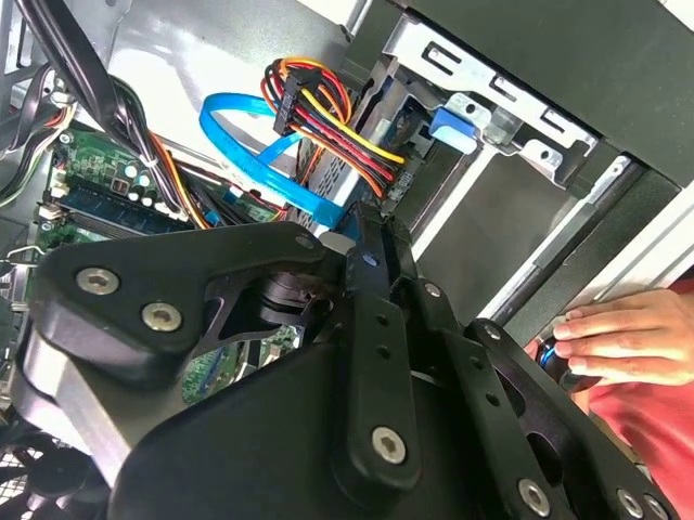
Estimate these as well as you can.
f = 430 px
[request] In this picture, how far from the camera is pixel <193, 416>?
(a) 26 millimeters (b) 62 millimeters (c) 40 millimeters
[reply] (b)
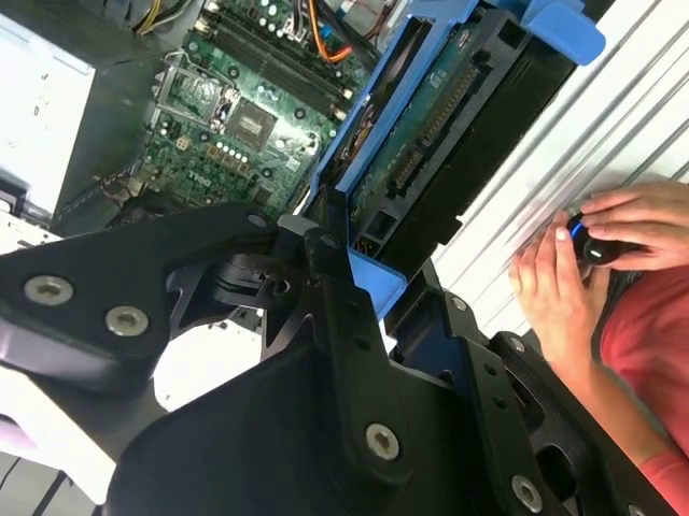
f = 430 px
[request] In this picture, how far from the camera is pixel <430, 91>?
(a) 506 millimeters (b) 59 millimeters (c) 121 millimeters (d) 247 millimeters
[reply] (c)
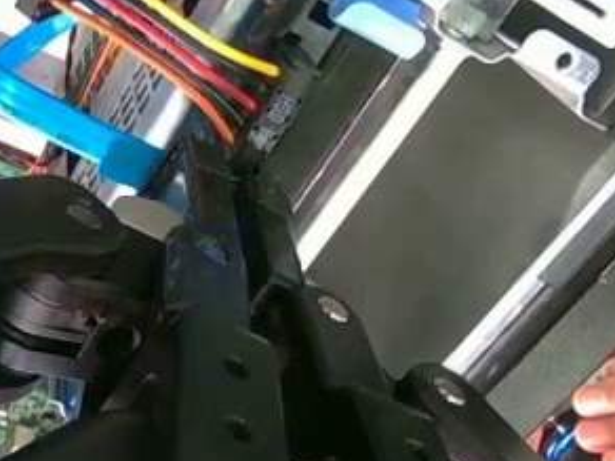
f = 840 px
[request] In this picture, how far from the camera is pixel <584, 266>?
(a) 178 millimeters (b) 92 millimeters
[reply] (a)
